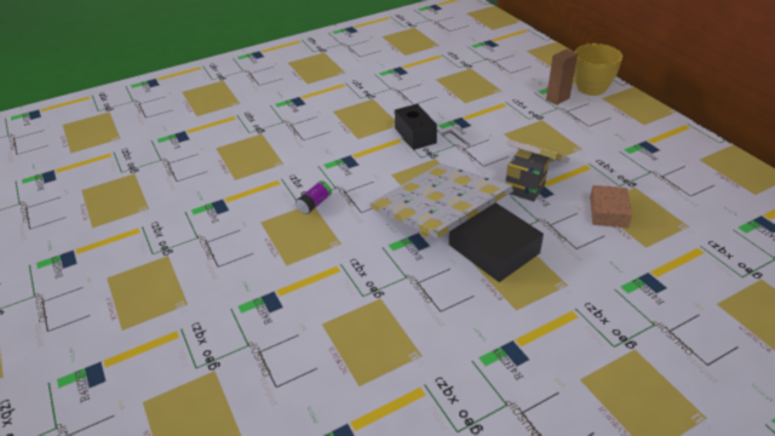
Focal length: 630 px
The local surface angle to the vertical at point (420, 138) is 0°.
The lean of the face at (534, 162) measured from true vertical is 90°.
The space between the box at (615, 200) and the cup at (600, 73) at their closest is 272 millimeters.
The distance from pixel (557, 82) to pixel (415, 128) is 270 millimeters.
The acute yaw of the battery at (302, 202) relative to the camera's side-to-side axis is 55°.
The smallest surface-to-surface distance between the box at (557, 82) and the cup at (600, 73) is 17 millimeters.
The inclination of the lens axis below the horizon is 42°.
